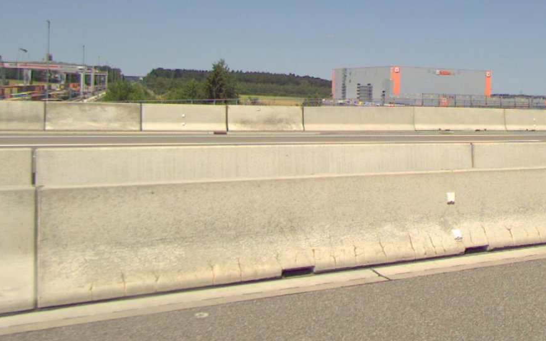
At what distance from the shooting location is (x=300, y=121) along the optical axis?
2798cm

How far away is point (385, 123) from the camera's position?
29.5 meters

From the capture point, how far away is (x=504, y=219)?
641 centimetres

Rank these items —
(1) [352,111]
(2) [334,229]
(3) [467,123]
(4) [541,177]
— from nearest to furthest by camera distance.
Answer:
1. (2) [334,229]
2. (4) [541,177]
3. (1) [352,111]
4. (3) [467,123]

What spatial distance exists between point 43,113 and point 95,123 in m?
1.88

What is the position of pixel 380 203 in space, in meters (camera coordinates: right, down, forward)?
(1.04, 0.30, 5.86)

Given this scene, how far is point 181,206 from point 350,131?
72.4 ft

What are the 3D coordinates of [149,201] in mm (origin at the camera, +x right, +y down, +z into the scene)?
(-959, 222, 5067)

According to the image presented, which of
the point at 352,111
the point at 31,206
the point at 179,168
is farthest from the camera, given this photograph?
the point at 352,111

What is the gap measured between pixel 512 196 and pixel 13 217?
4.81 metres

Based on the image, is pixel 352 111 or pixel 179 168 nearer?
pixel 179 168

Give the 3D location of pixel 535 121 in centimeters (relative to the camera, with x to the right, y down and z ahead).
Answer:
(1495, -258, 3305)

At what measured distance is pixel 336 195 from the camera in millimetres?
5676

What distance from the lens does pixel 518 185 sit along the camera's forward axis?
653 cm

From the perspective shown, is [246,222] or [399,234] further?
[399,234]

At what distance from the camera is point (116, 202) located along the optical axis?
16.1ft

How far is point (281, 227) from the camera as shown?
5488 millimetres

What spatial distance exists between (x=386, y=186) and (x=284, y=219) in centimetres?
110

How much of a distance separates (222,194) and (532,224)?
139 inches

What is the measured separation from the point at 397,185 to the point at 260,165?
7.87 ft

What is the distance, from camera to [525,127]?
32.5 m

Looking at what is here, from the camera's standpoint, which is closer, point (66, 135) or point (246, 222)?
point (246, 222)

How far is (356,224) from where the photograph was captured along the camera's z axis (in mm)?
5721
